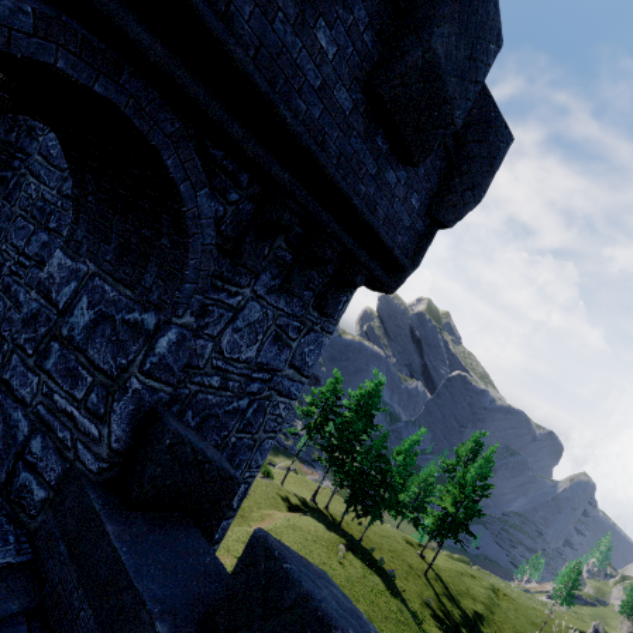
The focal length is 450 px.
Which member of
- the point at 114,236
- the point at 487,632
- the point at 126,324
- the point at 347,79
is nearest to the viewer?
the point at 347,79

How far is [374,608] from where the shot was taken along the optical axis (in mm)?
25207

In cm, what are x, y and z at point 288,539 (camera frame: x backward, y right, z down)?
(-2865, -178, 1458)

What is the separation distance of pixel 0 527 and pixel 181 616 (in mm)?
2649

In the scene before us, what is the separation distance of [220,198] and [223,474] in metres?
2.90

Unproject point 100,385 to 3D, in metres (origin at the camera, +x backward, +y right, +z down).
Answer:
(-4.79, -2.21, 0.73)

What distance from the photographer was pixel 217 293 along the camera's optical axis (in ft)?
16.5

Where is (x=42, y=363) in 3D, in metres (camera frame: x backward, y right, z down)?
(-5.31, -3.07, 0.55)

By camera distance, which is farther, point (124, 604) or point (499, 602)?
point (499, 602)

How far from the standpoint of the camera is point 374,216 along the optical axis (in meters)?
5.94

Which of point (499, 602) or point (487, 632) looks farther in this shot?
point (499, 602)

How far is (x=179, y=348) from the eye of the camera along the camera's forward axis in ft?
15.3

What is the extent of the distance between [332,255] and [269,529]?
91.1ft

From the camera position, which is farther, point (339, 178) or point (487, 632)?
point (487, 632)

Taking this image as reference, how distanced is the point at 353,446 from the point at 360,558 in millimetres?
12319

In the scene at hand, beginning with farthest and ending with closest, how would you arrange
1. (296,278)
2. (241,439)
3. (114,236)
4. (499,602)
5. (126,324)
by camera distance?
1. (499,602)
2. (241,439)
3. (296,278)
4. (114,236)
5. (126,324)

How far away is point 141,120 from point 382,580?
107 ft

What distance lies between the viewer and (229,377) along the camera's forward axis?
578 cm

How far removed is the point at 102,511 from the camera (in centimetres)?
416

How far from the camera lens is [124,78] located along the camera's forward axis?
3388mm

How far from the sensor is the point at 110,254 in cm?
518

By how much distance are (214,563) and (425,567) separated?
43069 mm

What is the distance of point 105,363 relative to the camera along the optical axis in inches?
191
